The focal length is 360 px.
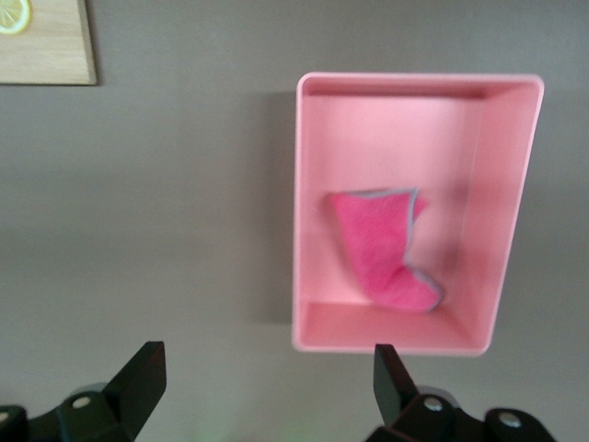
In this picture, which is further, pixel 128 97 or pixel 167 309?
pixel 167 309

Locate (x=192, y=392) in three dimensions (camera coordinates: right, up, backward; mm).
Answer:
(-174, -284, -591)

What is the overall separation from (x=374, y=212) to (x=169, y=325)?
35.6 cm

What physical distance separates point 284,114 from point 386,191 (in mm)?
170

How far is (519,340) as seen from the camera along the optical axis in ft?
1.79

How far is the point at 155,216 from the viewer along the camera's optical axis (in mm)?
499

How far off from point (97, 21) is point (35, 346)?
49.9 cm

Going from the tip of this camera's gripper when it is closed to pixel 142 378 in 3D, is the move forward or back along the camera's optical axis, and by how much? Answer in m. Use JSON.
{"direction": "back", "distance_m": 0.037}

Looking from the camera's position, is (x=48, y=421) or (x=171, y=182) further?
(x=171, y=182)

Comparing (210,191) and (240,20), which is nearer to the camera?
(240,20)

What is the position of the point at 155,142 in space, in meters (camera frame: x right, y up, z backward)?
(-0.187, 0.106, -0.469)

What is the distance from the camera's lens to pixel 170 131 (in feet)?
1.52

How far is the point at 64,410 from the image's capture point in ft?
0.33

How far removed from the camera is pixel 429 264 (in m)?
0.52

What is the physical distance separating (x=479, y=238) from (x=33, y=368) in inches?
28.16

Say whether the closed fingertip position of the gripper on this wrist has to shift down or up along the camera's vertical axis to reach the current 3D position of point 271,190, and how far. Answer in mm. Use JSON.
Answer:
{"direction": "up", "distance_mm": 104}

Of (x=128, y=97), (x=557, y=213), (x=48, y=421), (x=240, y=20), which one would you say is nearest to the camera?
(x=48, y=421)

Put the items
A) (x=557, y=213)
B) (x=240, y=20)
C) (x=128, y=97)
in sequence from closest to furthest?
(x=240, y=20) < (x=128, y=97) < (x=557, y=213)

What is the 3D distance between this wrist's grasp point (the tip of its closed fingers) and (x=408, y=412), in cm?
7.5

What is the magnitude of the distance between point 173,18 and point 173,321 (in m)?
0.42

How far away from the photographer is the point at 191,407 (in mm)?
600

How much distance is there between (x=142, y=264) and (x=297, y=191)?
285 millimetres

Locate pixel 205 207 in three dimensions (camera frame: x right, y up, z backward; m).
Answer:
(-0.126, 0.021, -0.495)

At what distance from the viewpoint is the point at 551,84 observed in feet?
1.43

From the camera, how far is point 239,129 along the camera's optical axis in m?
0.46

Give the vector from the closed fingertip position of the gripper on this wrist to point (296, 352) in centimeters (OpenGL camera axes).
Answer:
(1.1, -14.6, -39.9)

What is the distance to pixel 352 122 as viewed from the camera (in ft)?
1.50
